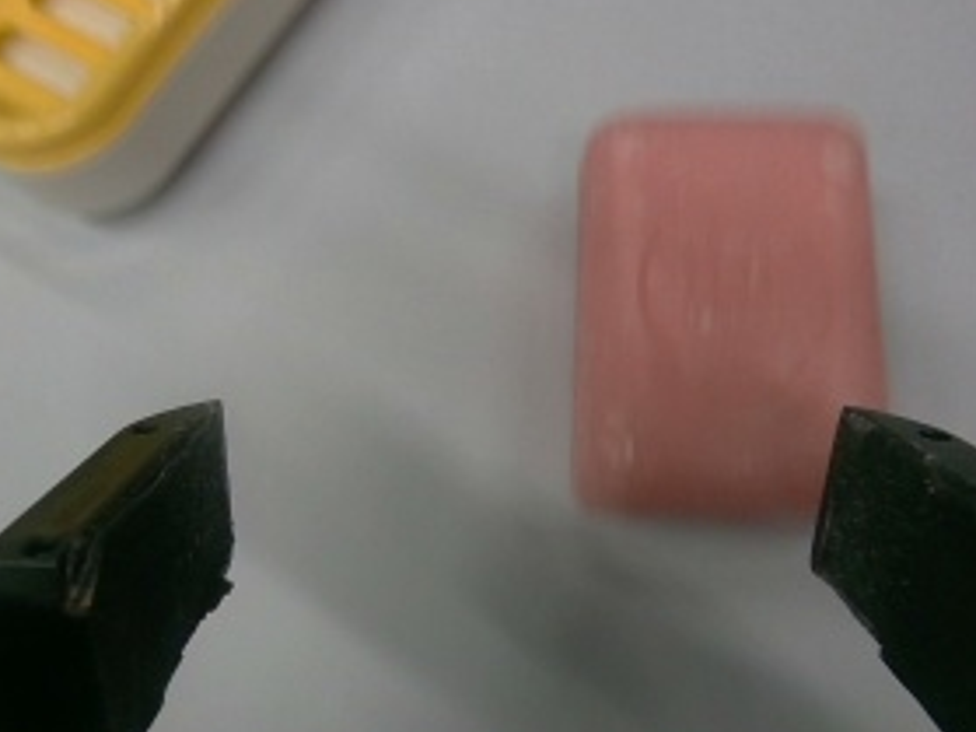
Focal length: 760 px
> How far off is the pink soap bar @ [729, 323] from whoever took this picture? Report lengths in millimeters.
about 132 mm
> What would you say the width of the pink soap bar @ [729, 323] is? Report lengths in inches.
about 2.0 in
